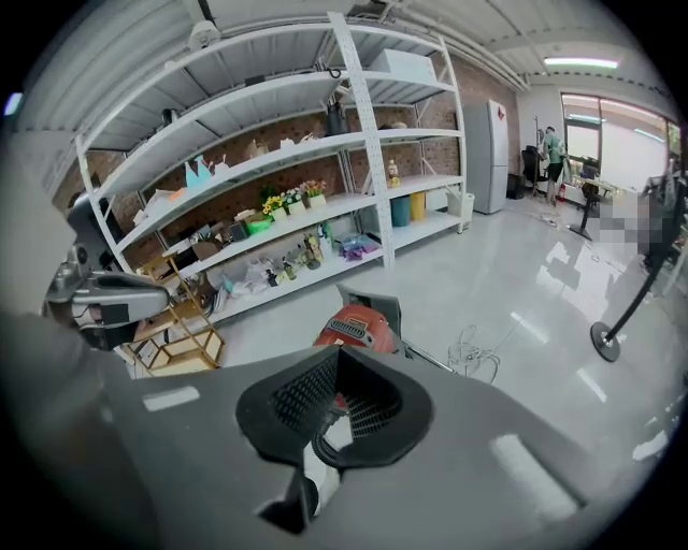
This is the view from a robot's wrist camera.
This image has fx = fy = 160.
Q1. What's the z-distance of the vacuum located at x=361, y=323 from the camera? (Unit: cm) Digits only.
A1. 43.9

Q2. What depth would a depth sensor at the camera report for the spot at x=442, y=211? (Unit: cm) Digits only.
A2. 204.2

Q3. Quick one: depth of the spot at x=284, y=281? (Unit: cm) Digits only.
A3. 120.1

